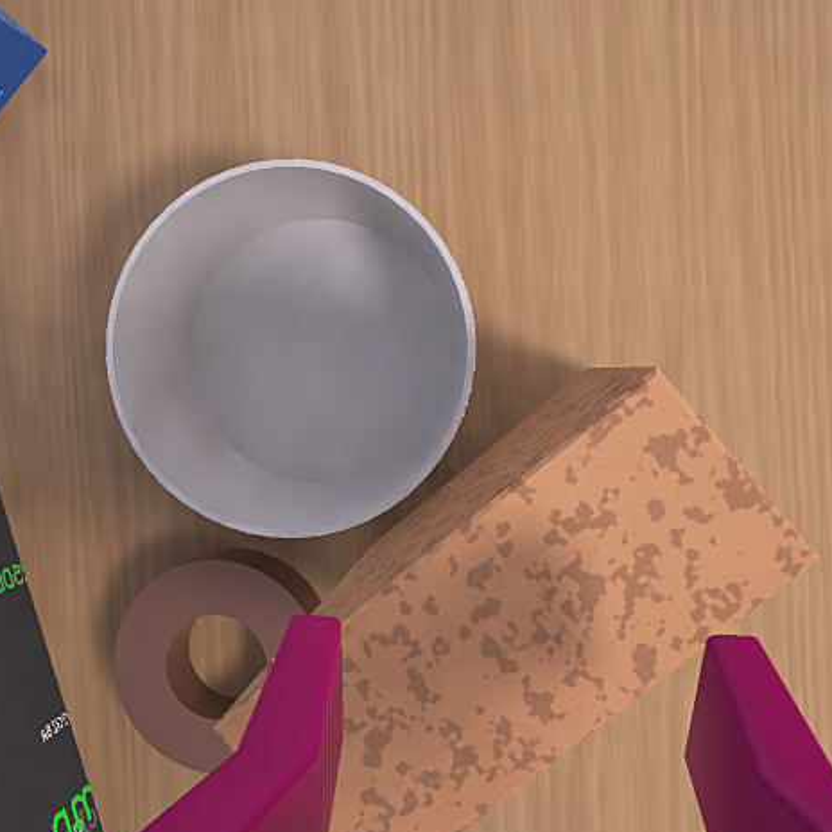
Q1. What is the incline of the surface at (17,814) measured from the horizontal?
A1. 90 degrees

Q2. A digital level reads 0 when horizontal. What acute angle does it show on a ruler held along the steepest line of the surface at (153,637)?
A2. 0 degrees

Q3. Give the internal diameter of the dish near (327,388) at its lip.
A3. 9.9 centimetres

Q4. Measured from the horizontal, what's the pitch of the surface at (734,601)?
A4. 0 degrees

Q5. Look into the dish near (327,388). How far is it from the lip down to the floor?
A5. 3.9 centimetres

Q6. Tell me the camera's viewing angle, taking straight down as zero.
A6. 8 degrees

